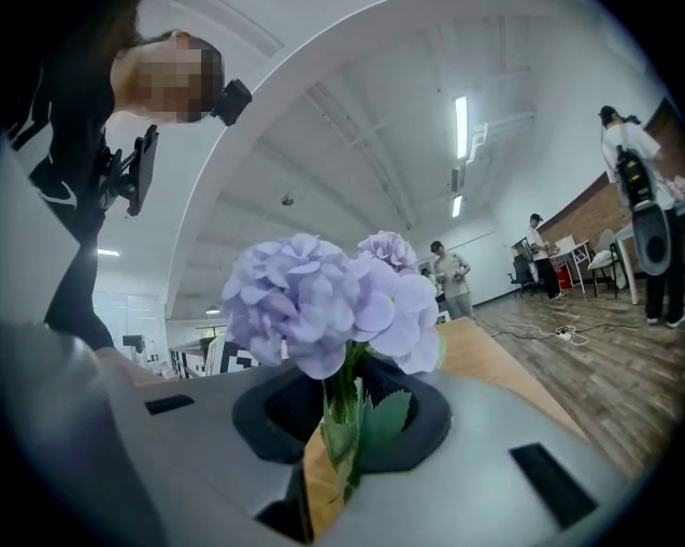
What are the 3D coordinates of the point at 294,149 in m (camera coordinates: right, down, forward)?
(-0.800, -2.031, 2.233)

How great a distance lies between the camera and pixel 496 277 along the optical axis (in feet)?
13.89

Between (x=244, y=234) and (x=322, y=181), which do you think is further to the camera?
(x=244, y=234)

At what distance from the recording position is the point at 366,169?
2.99m

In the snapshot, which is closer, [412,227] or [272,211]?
[272,211]

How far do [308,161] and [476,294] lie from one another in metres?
6.20

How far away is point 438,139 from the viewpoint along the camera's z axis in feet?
7.61

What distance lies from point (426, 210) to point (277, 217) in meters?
4.69

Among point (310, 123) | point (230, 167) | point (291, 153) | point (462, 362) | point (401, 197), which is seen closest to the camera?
point (462, 362)

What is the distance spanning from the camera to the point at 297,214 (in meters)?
3.90

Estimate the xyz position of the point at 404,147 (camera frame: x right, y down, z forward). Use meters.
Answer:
(1.193, -2.421, 2.541)

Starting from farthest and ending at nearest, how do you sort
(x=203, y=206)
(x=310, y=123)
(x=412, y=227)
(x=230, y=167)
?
(x=412, y=227) > (x=310, y=123) > (x=203, y=206) > (x=230, y=167)

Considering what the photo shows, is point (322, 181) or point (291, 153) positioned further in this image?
point (322, 181)

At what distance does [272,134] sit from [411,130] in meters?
2.31

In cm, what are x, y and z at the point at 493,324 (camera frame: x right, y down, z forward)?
(307.5, 104.4, 252.8)

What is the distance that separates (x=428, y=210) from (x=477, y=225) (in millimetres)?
1947

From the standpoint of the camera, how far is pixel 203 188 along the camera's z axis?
1.02 metres

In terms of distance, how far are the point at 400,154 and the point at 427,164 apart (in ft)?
2.71

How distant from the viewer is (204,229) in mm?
3148

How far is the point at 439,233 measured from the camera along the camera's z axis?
5.41 metres

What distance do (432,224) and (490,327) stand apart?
4.32 metres

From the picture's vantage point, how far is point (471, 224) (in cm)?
478.3

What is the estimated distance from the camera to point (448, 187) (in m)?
3.87
